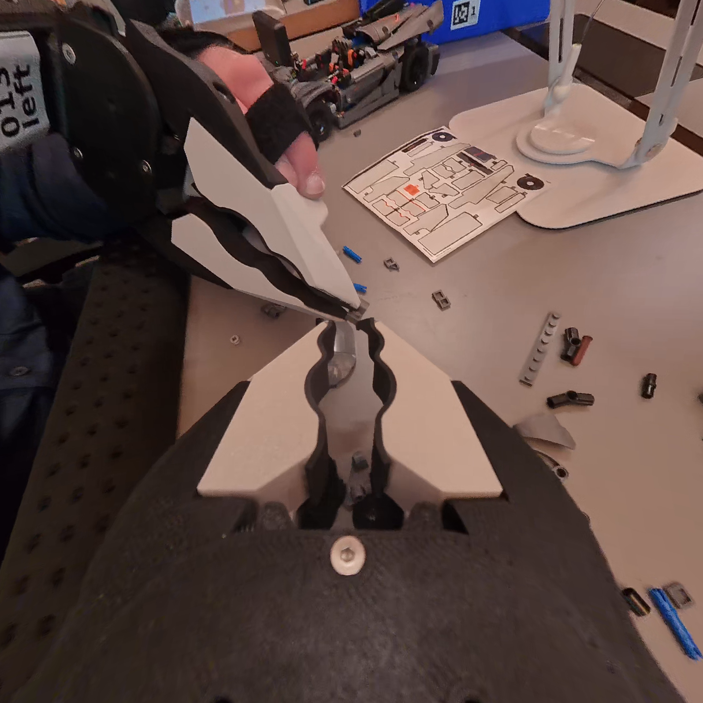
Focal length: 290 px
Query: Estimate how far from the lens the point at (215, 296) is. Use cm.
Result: 28.7 cm
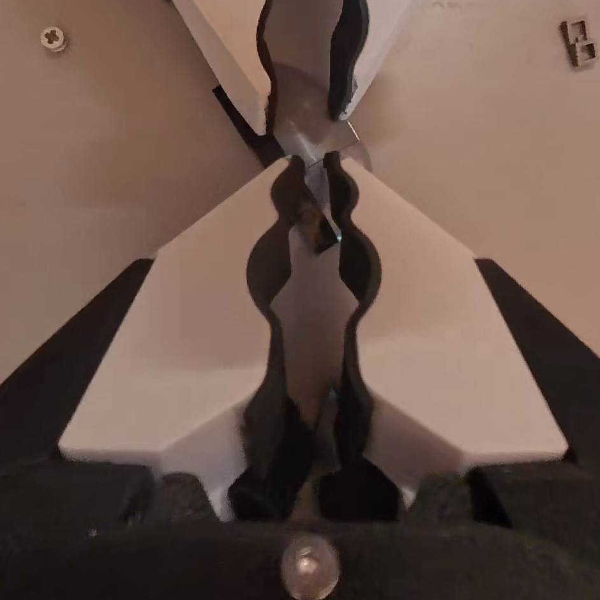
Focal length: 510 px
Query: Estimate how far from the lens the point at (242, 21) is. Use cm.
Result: 11.0 cm
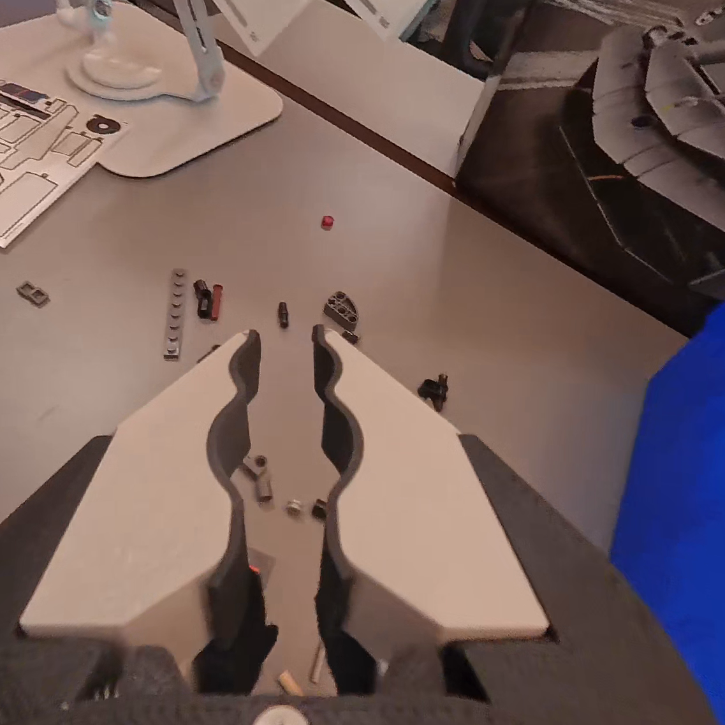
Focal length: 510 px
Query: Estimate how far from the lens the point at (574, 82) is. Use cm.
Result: 33.1 cm
